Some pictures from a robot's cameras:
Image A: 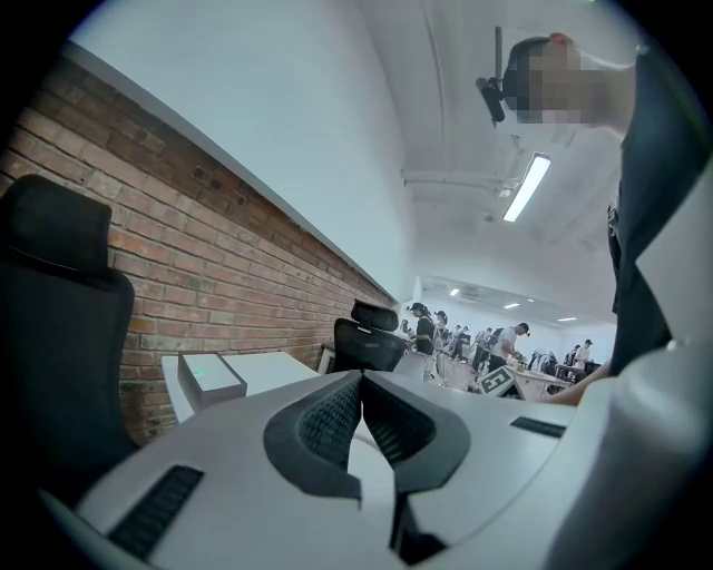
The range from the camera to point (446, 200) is 2431 millimetres.
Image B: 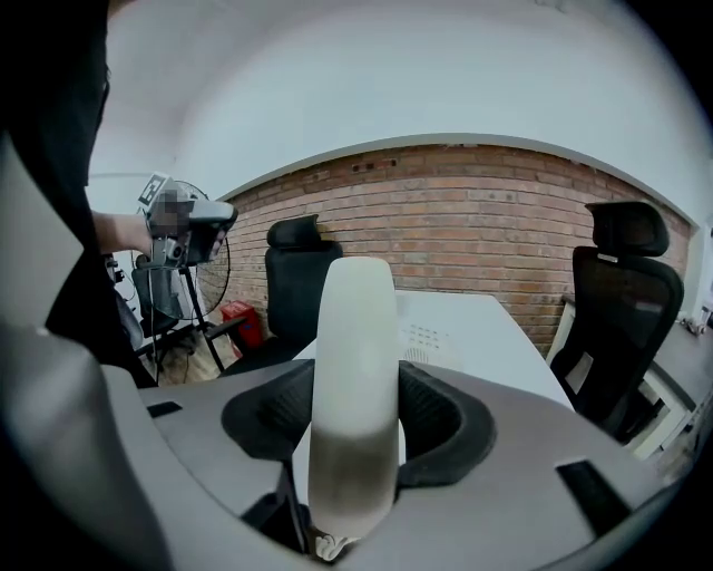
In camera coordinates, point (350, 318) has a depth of 97 millimetres.
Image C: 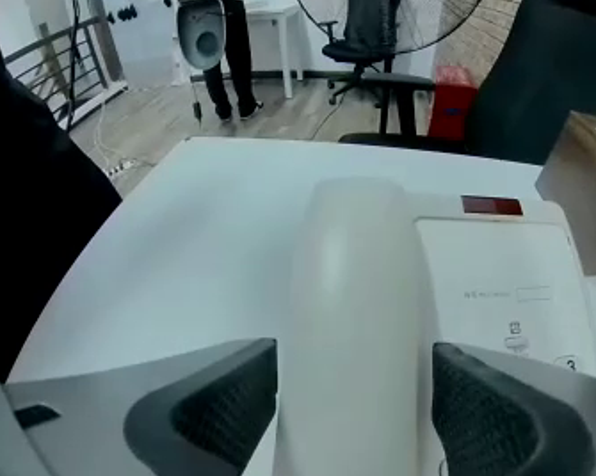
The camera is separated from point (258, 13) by 1783 millimetres.
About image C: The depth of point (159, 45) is 2691 millimetres.
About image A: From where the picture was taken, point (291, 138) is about 522 millimetres away.
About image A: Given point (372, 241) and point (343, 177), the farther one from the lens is point (372, 241).
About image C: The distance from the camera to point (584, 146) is 154 millimetres.
